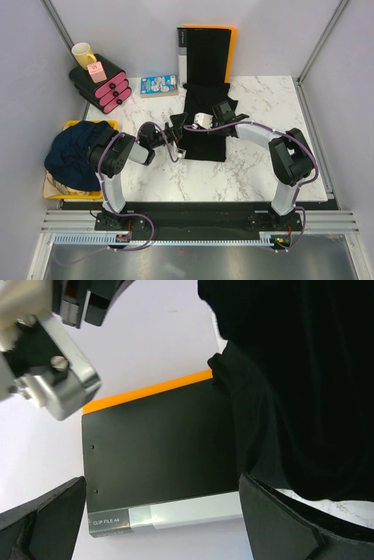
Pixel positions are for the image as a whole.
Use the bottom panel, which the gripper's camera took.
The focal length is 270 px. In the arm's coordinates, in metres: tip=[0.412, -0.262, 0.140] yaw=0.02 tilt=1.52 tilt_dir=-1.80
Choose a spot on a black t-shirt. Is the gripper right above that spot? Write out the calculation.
Black t-shirt: pixel (305, 382)
Where the gripper would land: (367, 442)
Offset right in the image ≈ -0.015 m
Offset up in the image ≈ -0.048 m, after correcting for the viewing angle (in raw pixels, the point is above the landing spot)
Image right, in the arm's axes = (cos(yaw), sin(yaw)) = (cos(0.02), sin(0.02)) = (1.000, 0.020)
Image up, in the arm's axes = (-sin(yaw), cos(yaw)) = (-0.020, 1.000)
Move = offset right × image right + offset up × image up = -0.015 × (1.000, 0.020) + (-0.048) × (-0.020, 1.000) = (-0.014, -0.048) m
New position = tip + move = (0.412, -0.262) + (-0.014, -0.048) = (0.398, -0.310) m
Length of the move = √((-0.014)² + (-0.048)²) = 0.050 m
Lined up (within 0.02 m)? 0.050 ≥ 0.02, so no
